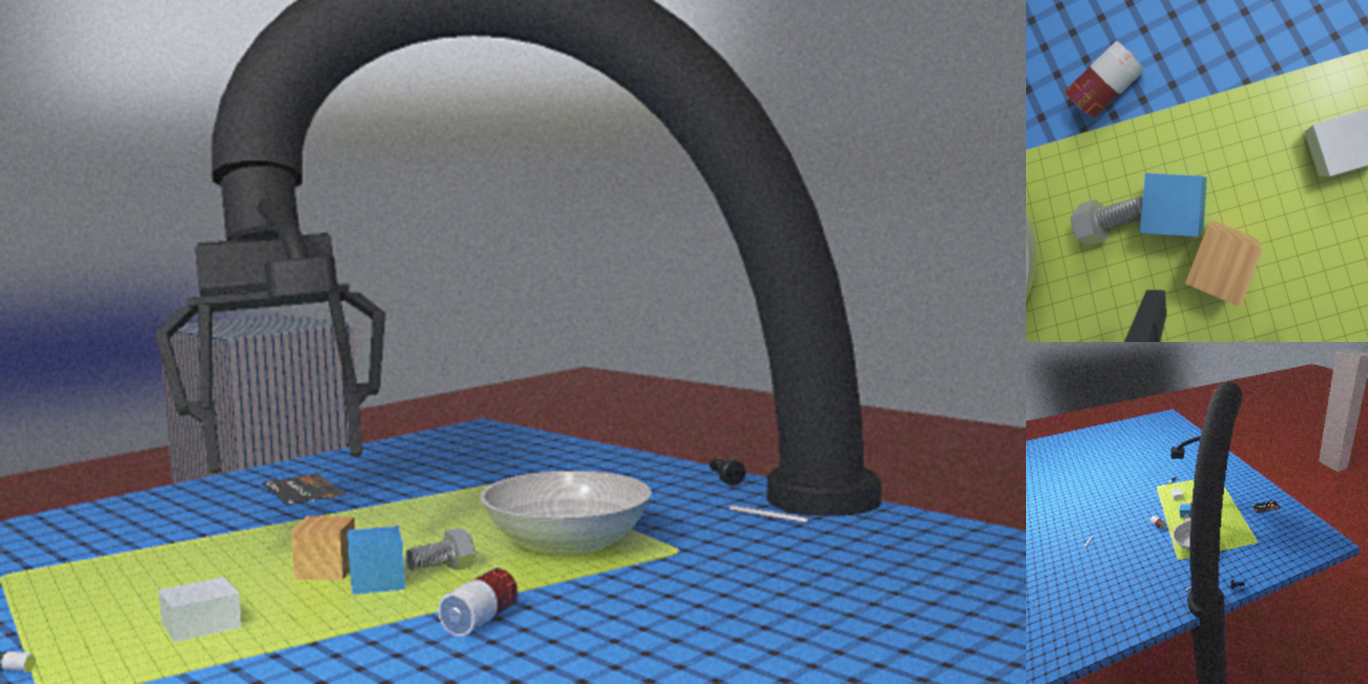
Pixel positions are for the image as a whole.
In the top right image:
Q: fingertip offset to the block @ <1174, 204> in gripper frame?
Options: left: 50 mm, up: 13 mm and forward: 59 mm | right: 50 mm, up: 13 mm and forward: 59 mm
-> left: 50 mm, up: 13 mm and forward: 59 mm
How far ahead of the fingertips is the battery @ <1104, 80>, measured along the gripper's pointing direction?
Options: 48 mm | 102 mm
-> 102 mm
How far must I push the gripper forward so the fingertips line up with the cube @ <1225, 263>?
Options: 21 mm | 30 mm | 15 mm | 43 mm
-> 43 mm
Hand frame: the battery @ <1104, 80>'s up/down offset from the tool axis?
Options: up: 83 mm | down: 83 mm
-> up: 83 mm
